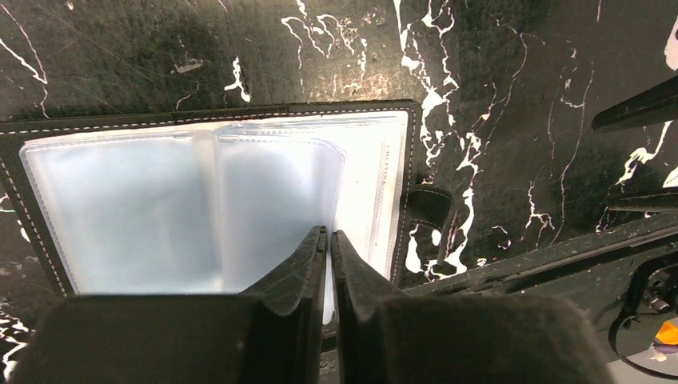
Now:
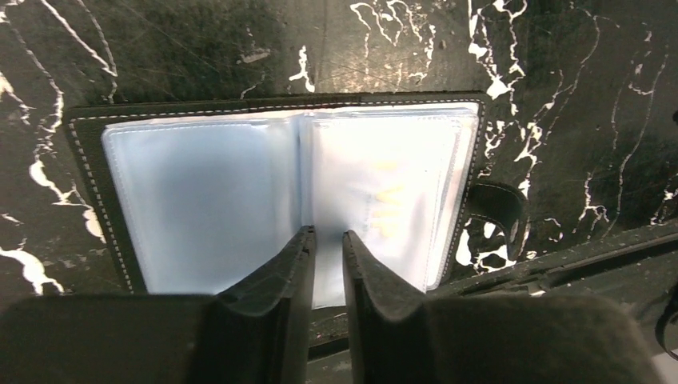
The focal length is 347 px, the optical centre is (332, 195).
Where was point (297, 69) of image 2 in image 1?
[232, 79]
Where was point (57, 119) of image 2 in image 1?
out of view
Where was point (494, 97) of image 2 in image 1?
[428, 107]
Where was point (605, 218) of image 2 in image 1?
[551, 226]
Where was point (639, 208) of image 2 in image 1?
[583, 216]
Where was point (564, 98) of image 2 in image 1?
[499, 110]
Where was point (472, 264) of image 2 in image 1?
[422, 271]
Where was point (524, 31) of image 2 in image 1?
[455, 46]
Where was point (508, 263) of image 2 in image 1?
[459, 270]
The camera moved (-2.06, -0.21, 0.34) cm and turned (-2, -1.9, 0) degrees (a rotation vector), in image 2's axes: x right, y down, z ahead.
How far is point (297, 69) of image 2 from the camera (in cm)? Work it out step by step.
In image 1: (232, 79)
Lens distortion: small
With the camera's turn undone = (232, 79) rotated by (2, 1.9, 0) degrees = (243, 66)
Shift in x = 243 - 297 = -54 px
Pixels from centre = 243 - 332 = -89 px
Depth = (focal length × move right - pixels from centre × move ahead) / shift = (347 × (-2.06) - (-89) × 0.34) / (-54) = (-714.82 - (-30.26)) / (-54) = -684.56 / (-54) = 12.7 cm
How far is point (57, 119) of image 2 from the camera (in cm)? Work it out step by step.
In image 1: out of view, so can't triangulate
Depth by eye ≈ 11.5 cm
